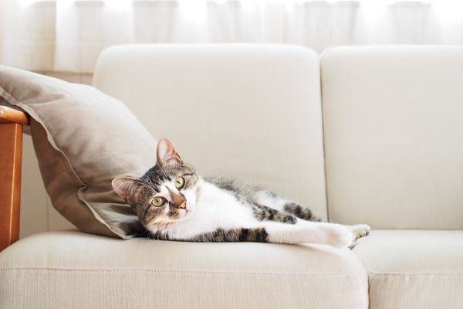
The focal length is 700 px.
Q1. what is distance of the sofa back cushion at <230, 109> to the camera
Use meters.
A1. 1.916 meters

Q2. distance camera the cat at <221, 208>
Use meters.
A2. 1.501 meters

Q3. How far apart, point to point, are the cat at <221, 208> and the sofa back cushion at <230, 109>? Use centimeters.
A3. 47.9 centimeters

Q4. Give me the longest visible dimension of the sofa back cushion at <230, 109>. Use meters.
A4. 0.667 meters

